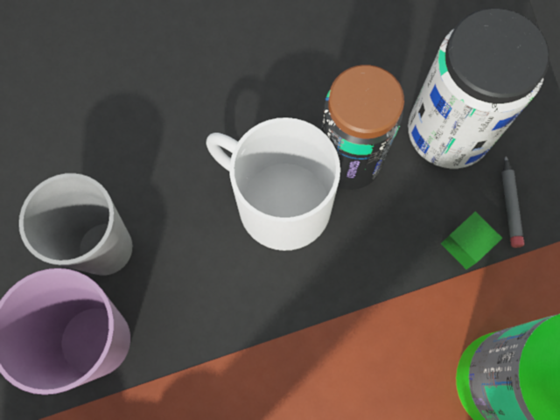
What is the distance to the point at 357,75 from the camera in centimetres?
48.1

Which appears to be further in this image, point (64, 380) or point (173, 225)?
point (173, 225)

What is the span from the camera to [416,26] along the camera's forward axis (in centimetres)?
65.0

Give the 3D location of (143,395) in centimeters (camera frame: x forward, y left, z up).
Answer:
(54.9, 12.0, -16.3)

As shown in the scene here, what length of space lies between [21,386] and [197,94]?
1.051ft

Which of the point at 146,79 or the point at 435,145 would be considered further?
the point at 146,79

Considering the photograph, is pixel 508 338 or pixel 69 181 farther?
pixel 69 181

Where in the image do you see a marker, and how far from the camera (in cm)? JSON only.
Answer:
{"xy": [512, 206], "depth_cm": 58.4}

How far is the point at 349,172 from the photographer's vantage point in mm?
550

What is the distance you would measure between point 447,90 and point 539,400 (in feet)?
0.778

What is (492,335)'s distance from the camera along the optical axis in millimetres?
514

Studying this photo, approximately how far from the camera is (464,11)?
654 millimetres

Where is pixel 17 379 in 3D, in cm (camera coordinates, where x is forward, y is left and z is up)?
(45.4, 19.1, -12.3)

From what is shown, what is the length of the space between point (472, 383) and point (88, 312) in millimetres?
338

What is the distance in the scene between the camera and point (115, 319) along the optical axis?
0.477m

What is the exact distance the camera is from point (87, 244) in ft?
1.917

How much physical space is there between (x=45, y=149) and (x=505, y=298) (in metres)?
0.461

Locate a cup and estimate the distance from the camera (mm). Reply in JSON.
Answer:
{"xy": [75, 226], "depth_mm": 565}

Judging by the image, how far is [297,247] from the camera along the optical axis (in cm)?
58.0
